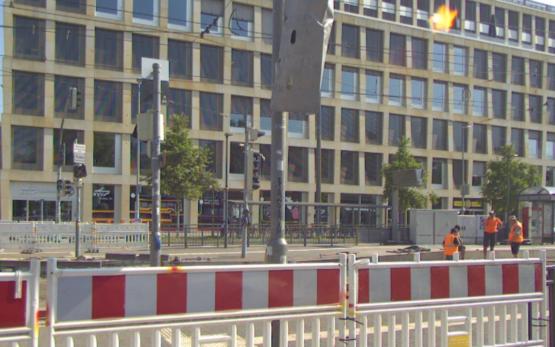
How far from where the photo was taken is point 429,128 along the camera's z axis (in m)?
50.0

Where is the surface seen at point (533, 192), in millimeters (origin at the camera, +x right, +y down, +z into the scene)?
(13097, 1023, 26730)

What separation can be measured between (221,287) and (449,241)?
8321 millimetres

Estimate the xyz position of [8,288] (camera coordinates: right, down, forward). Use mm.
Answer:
(-7017, 2884, 11598)

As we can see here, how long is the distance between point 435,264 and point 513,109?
58.7m

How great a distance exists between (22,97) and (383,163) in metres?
31.8

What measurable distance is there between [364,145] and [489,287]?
42150 mm

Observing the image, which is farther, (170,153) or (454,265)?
(170,153)

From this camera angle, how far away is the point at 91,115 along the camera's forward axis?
3428cm

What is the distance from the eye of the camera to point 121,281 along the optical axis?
13483 mm

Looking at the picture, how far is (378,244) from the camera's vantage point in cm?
2151

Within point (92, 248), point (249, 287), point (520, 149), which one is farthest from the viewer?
point (520, 149)

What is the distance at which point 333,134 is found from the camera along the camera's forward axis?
44.4 metres

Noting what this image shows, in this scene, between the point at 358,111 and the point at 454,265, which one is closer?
the point at 454,265

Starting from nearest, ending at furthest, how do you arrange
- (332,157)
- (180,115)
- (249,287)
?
(249,287)
(180,115)
(332,157)

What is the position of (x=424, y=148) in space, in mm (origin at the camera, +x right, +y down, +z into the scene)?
(14243, -2270, 49503)

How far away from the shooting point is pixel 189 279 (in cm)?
1423

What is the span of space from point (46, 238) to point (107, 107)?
19.6 metres

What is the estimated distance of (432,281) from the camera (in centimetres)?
403

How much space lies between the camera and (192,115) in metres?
37.8

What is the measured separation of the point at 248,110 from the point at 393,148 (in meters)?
15.4

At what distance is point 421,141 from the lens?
4983 centimetres

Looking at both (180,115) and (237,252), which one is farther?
(180,115)
